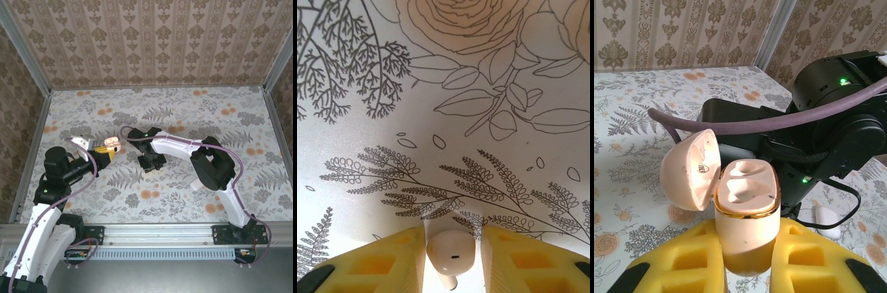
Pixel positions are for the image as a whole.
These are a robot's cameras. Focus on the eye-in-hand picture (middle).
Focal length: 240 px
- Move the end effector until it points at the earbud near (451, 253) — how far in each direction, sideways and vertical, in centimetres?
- left by 0.1 cm / down by 0.1 cm
